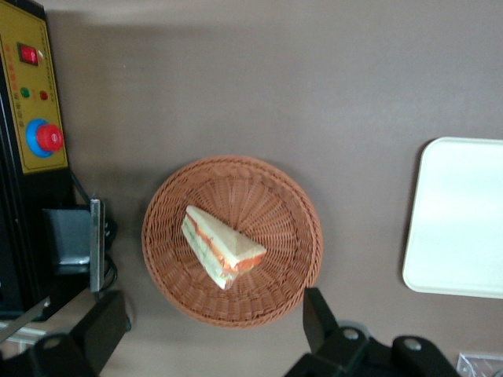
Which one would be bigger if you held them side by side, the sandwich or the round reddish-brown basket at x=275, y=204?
round reddish-brown basket

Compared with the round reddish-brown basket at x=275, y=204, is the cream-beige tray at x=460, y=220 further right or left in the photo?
right

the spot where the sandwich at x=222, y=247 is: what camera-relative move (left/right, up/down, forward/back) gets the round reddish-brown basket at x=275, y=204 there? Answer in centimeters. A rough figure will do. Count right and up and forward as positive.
[-8, -6, -8]

